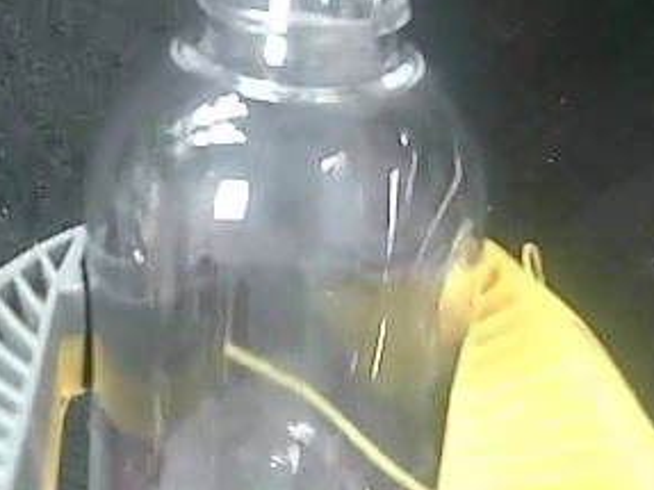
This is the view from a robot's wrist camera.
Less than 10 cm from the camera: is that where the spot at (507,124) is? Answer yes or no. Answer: no
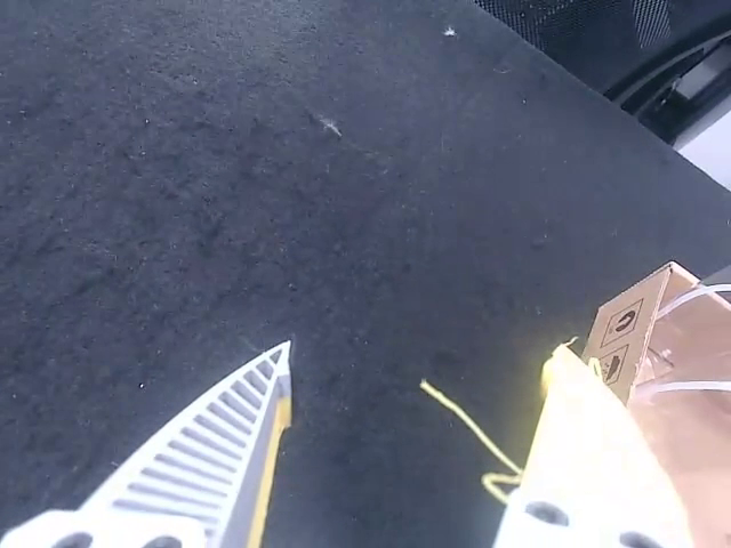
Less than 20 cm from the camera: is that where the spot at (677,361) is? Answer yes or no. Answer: no
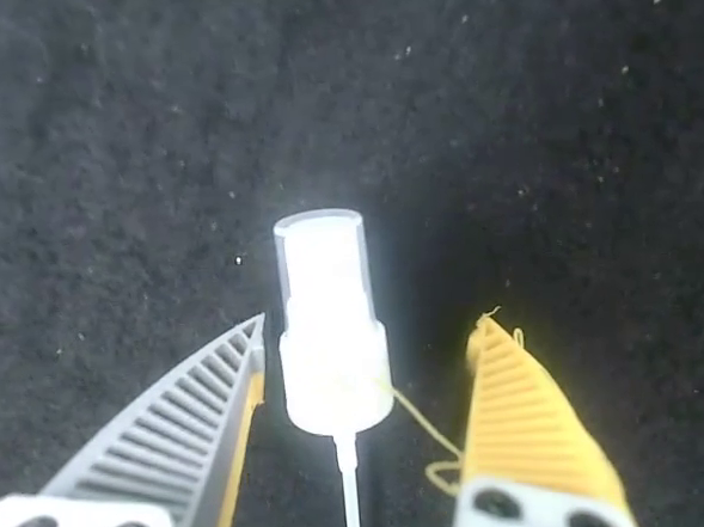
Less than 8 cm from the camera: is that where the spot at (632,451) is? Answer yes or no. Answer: no
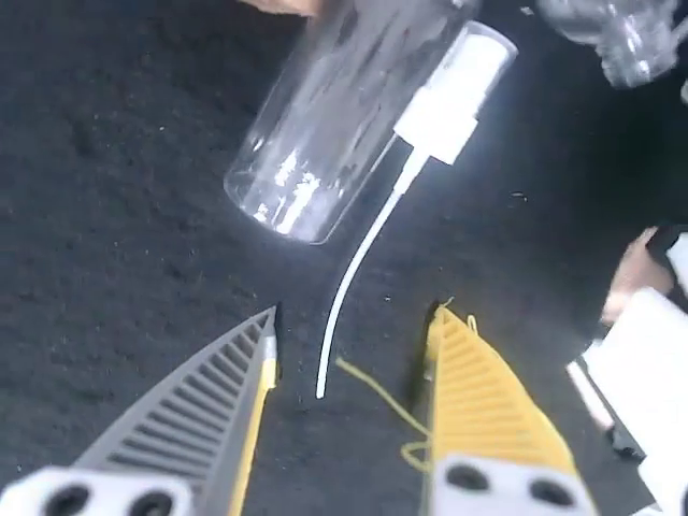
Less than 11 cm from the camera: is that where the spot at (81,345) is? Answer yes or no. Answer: no
